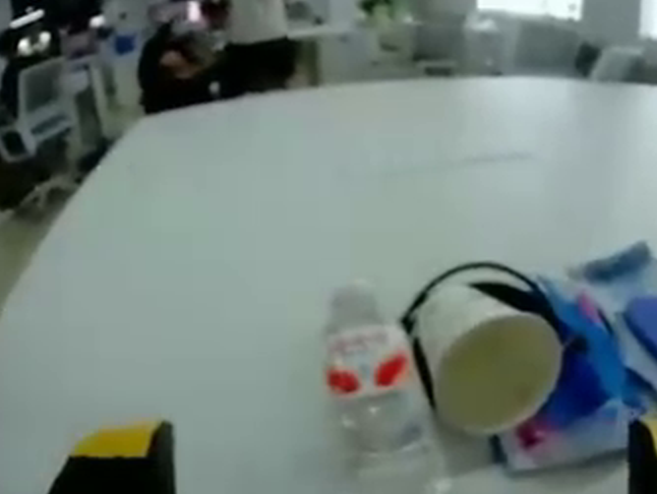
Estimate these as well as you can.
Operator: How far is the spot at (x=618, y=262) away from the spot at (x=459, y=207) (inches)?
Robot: 7.6
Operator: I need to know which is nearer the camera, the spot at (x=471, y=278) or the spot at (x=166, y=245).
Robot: spot at (x=471, y=278)
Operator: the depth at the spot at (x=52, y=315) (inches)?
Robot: 14.1
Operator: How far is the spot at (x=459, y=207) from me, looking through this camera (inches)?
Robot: 17.9
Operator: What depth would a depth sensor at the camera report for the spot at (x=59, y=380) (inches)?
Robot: 11.2
